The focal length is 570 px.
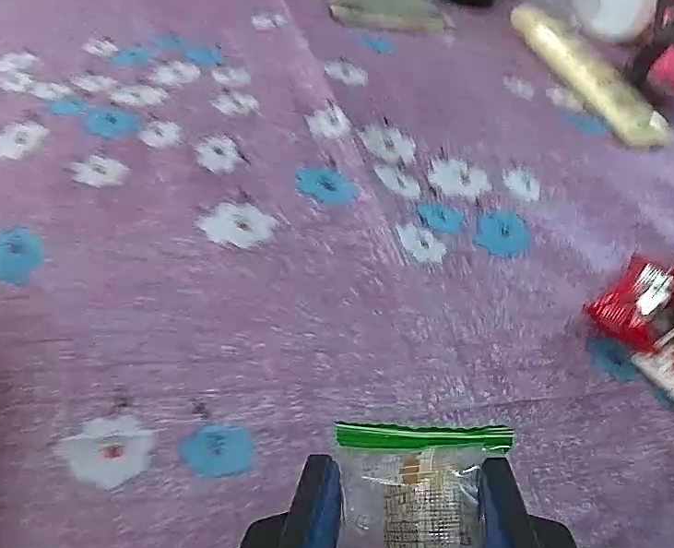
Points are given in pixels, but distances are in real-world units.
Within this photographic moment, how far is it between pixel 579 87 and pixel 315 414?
29.1 cm

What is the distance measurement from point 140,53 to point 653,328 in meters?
0.287

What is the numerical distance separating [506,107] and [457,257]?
0.451 ft

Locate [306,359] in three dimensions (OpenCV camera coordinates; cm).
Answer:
(-1.0, 2.7, 17.6)

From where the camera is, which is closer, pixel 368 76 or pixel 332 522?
pixel 332 522

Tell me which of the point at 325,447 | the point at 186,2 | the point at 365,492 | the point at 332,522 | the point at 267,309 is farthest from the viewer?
the point at 186,2

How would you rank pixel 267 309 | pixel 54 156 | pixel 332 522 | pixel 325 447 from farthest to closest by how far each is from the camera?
pixel 54 156 → pixel 267 309 → pixel 325 447 → pixel 332 522

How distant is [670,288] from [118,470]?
0.220 m

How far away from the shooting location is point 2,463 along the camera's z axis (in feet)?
0.445

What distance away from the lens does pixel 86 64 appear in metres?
0.271

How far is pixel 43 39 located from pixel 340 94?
18.6 centimetres

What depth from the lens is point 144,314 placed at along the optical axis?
0.580 feet

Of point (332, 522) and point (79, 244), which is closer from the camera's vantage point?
point (332, 522)

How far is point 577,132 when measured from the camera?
30.7 cm

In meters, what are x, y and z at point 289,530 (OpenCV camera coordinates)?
(-0.009, 0.044, 0.090)

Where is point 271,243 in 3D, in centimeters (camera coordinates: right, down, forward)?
(-2.4, -1.1, 20.5)

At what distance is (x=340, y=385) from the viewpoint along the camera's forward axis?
0.172 meters

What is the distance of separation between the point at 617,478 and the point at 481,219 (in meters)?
0.120

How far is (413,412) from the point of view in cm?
16.9

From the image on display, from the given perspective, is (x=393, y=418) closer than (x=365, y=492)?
No

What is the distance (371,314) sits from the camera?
0.192 m

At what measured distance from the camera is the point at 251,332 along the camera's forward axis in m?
0.179

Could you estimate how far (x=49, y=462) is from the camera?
139mm
